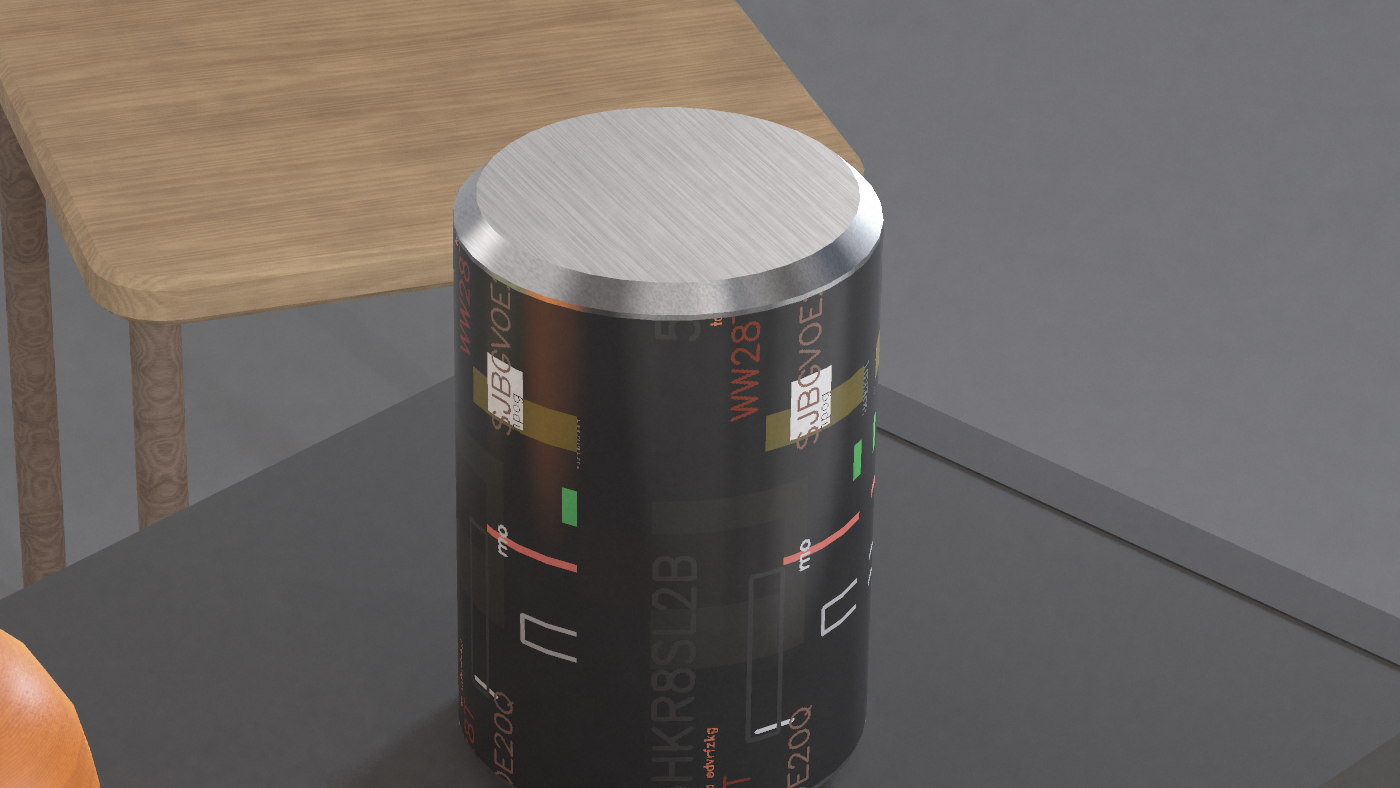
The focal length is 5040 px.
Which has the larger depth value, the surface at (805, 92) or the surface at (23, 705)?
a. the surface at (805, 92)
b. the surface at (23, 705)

a

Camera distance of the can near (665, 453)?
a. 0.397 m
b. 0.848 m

b

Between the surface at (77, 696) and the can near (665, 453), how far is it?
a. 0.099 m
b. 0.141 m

b

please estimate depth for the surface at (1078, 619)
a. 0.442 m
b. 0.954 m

b

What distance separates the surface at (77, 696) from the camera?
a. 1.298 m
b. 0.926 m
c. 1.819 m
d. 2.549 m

b

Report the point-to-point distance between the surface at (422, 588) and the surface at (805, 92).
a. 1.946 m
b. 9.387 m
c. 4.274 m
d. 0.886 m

a

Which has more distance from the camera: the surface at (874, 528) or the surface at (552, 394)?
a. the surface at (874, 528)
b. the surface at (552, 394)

a

